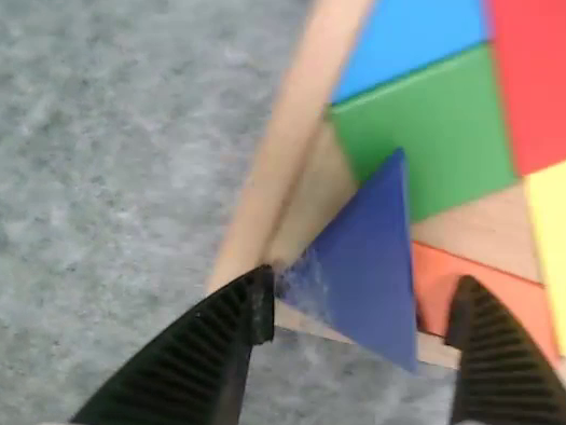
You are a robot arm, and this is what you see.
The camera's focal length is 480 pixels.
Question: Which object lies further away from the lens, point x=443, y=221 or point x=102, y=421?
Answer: Point x=443, y=221, by depth.

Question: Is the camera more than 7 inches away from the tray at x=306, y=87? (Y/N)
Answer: N

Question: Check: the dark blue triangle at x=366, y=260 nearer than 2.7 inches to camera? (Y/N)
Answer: N

